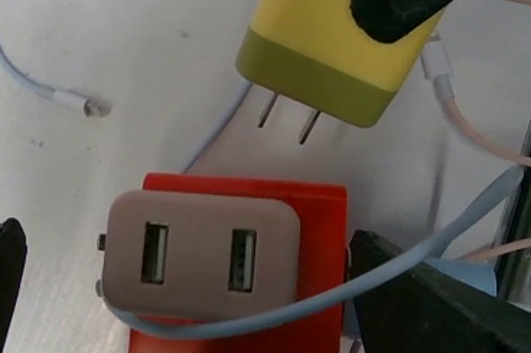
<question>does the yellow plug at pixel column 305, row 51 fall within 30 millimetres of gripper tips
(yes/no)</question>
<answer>No.</answer>
